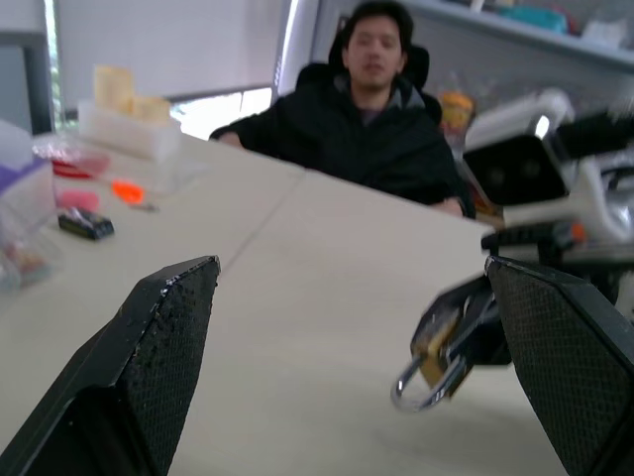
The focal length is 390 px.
Need to know the nearer one: the spot at (499, 183) or the spot at (45, 287).
A) the spot at (499, 183)
B) the spot at (45, 287)
Answer: A
Tell me how far into the scene the spot at (122, 243) sits, measured from the camera.
A) 64.5 cm
B) 39.1 cm
C) 23.7 cm
Answer: B
closer to camera: the spot at (386, 65) or the spot at (493, 173)?
A) the spot at (493, 173)
B) the spot at (386, 65)
Answer: A
The spot at (24, 151) is how far from the camera?
A) 34.6 cm
B) 16.8 cm
Answer: A
Find the depth of the spot at (517, 203).
A) 18.1 cm
B) 10.7 cm
C) 6.3 cm
Answer: A
